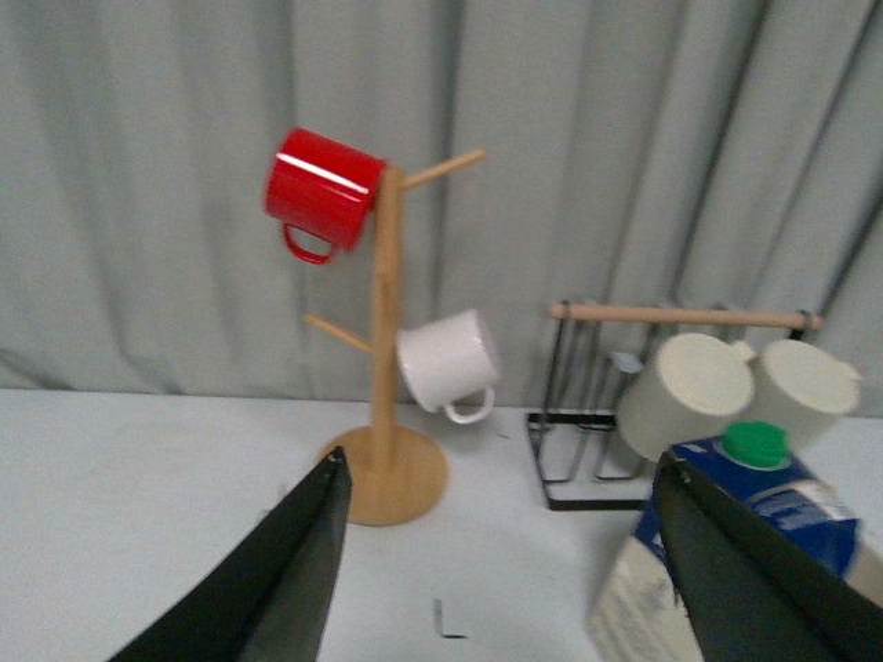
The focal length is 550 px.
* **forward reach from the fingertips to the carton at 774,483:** 11.6 cm.
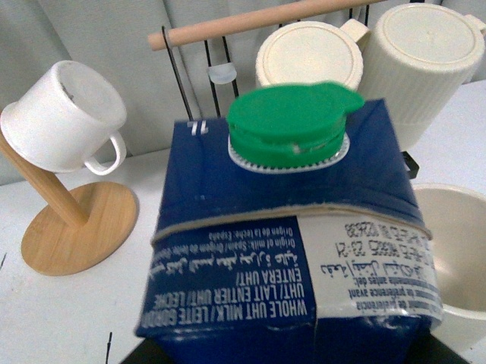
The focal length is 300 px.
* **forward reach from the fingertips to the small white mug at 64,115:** 13.9 cm.
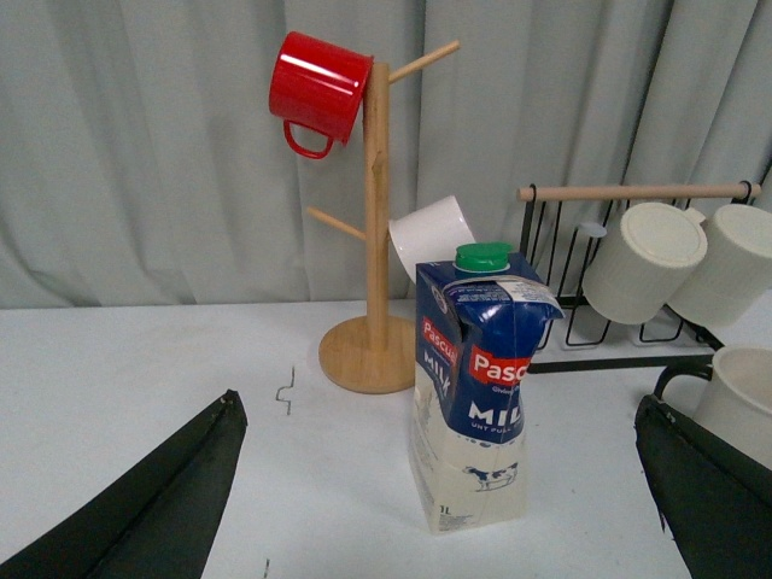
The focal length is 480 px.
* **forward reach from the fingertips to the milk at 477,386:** 12.0 cm.
